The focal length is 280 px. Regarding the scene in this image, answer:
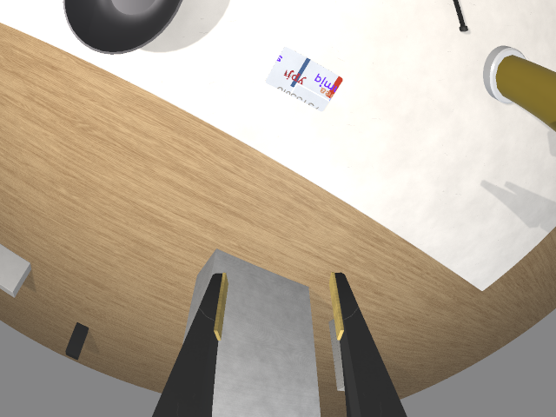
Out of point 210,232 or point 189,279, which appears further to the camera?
point 189,279

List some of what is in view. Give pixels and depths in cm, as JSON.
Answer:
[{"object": "bolt", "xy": [460, 16], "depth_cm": 25.9}, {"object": "card", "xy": [303, 79], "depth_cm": 33.3}]

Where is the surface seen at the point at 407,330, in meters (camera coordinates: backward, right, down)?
(-2.039, 1.067, 1.009)

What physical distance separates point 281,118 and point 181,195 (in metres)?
0.934

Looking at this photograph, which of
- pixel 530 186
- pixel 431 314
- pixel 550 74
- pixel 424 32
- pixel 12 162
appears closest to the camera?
pixel 550 74

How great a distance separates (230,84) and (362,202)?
276mm

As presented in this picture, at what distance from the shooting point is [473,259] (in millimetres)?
560

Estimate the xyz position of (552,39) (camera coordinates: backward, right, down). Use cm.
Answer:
(-25.0, 45.7, -28.1)

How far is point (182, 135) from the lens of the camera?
3.359 ft

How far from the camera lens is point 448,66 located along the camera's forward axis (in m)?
0.311

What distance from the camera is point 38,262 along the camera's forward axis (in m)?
1.519

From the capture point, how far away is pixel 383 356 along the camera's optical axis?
7.751 ft

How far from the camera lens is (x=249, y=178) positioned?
1.148 m

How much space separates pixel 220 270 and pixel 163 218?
1.196ft

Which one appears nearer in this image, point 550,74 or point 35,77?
point 550,74

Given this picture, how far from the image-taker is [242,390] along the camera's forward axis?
92.6 cm

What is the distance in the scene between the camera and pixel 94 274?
5.120ft

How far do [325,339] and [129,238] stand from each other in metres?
1.590
